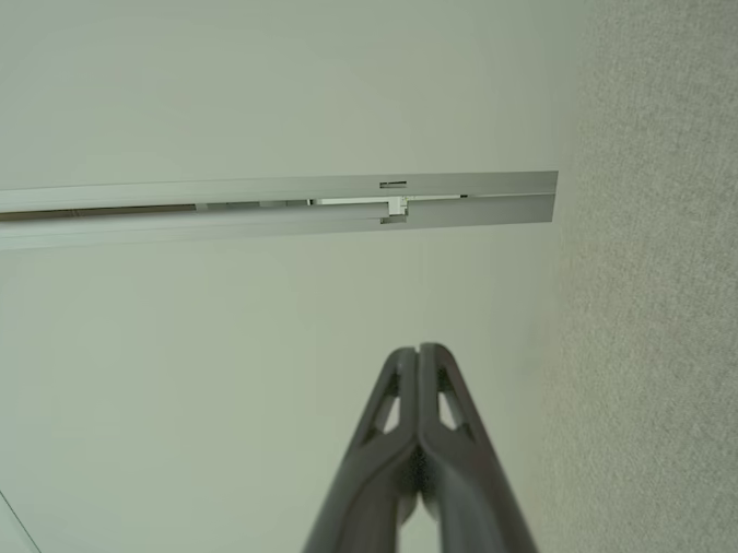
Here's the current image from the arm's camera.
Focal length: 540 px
point 349,341 observed depth: 0.853 m.
point 174,251 observed depth: 0.785 m.
point 192,485 observed depth: 1.013 m.
point 69,416 observed depth: 0.934 m.
